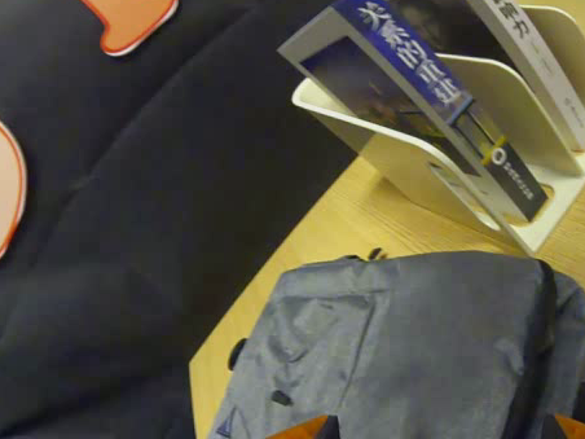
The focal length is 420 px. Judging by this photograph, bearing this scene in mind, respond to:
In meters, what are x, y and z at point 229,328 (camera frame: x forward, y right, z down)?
(0.669, -0.112, 0.199)

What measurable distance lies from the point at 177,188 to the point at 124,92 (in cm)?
18.1

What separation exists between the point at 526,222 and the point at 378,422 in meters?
0.213

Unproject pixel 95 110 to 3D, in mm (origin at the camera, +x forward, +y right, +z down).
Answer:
(521, -289, -170)

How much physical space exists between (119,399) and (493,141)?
784 mm

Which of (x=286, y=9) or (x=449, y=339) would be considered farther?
(x=286, y=9)

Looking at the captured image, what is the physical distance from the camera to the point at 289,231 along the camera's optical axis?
0.708m

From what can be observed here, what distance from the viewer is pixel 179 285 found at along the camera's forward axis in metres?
0.667

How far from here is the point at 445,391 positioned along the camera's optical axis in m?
0.211

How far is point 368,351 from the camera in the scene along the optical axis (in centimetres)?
29.4

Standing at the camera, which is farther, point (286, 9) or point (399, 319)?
point (286, 9)

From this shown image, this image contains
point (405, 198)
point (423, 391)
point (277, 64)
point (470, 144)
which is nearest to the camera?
point (423, 391)

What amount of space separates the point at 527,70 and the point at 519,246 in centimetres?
16.8

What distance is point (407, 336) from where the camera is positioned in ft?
0.886

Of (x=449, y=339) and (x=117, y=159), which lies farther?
(x=117, y=159)

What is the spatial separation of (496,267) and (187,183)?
48.2 centimetres

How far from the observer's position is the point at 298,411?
1.044ft

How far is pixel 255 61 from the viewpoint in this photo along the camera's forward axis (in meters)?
0.575

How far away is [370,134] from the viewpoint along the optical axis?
0.323 m

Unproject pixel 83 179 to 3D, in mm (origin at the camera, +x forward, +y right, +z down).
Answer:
(549, -310, -69)

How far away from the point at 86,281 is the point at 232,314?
260mm

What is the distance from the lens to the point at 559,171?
297mm

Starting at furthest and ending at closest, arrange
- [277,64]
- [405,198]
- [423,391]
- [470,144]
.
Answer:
[277,64]
[405,198]
[470,144]
[423,391]
